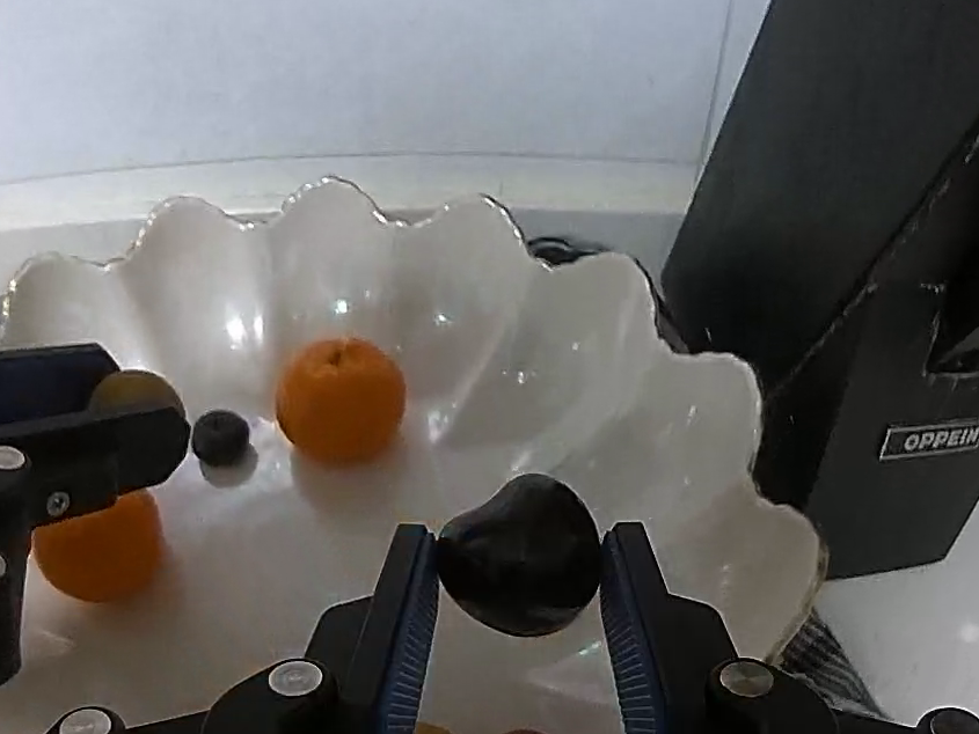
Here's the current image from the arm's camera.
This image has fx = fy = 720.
Need depth of the dark fruit at (x=518, y=559) from the camera. Answer in cm. 11.5
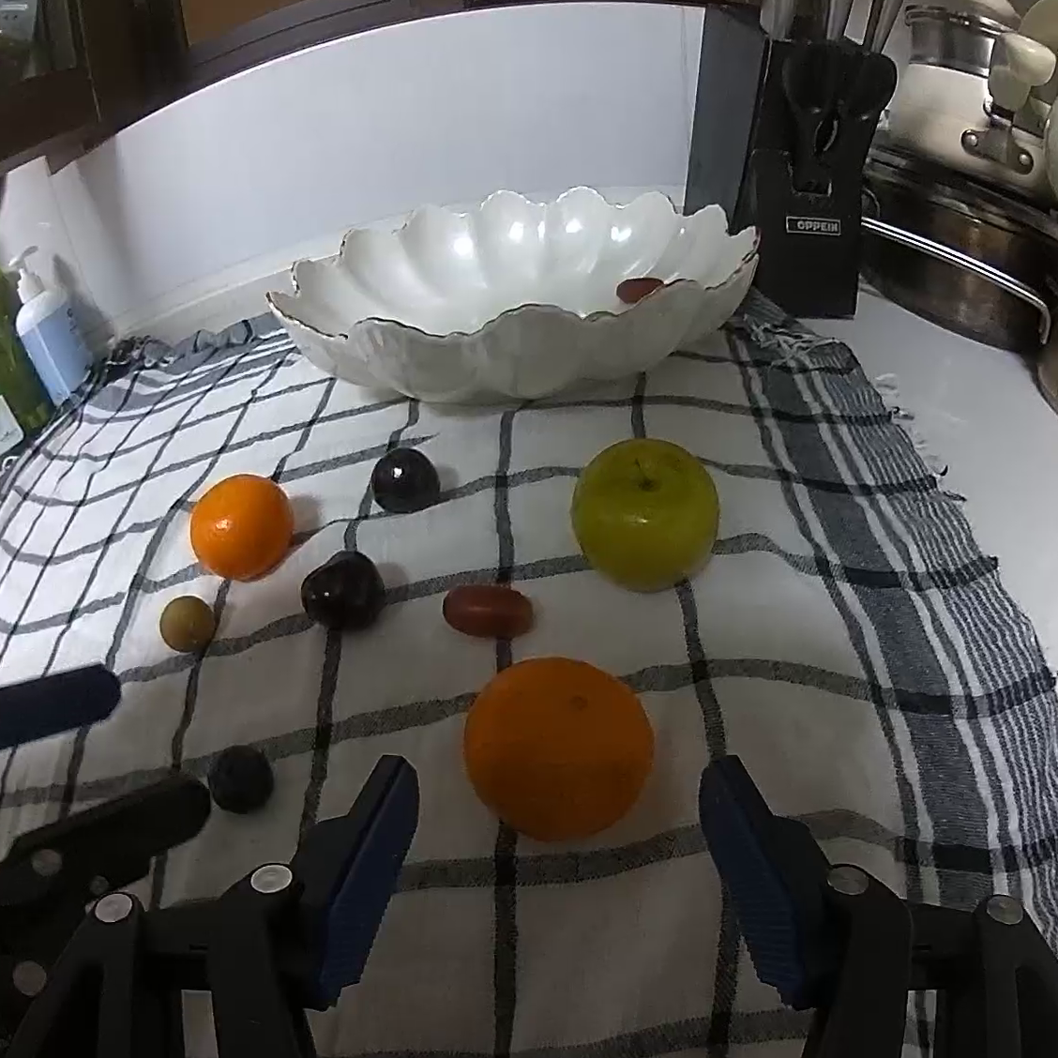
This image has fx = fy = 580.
Need depth of the black knife block from the camera. Answer in cm. 26.2
